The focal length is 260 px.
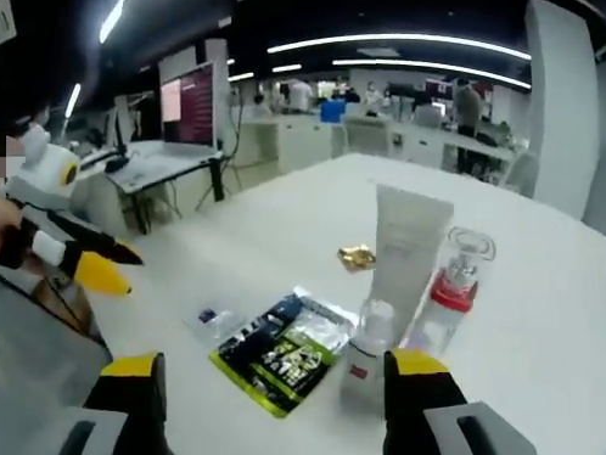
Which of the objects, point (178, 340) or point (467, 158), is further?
point (467, 158)

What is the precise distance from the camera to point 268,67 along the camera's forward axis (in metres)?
4.388

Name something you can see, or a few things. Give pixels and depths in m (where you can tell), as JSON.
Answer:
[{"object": "tall white tube", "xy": [410, 239], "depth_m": 0.180}, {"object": "green-and-black sachet", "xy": [285, 353], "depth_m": 0.259}, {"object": "small clear sachet", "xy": [212, 314]}, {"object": "small gold packet", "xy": [355, 257], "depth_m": 0.431}, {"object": "small white bottle", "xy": [366, 348], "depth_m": 0.171}, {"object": "red collar", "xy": [449, 293], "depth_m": 0.163}]

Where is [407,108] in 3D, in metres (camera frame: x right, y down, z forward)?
(1.935, -2.160, 4.095)

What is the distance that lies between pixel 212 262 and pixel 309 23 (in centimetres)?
481.8

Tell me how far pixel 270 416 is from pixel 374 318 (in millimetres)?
141

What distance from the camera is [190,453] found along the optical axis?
5.79 inches

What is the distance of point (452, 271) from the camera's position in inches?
6.43

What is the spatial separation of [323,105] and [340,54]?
8.978 feet

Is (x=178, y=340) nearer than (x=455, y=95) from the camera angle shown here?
Yes

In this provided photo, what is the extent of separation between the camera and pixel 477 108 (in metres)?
2.937

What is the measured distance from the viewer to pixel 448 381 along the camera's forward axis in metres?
0.074

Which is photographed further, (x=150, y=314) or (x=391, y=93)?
(x=391, y=93)

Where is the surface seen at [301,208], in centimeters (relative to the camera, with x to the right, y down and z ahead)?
(-0.4, -4.5, 62.1)

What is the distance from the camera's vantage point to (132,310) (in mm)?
308

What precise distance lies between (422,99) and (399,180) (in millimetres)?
4322

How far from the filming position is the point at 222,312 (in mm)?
319

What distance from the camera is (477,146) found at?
2022 mm
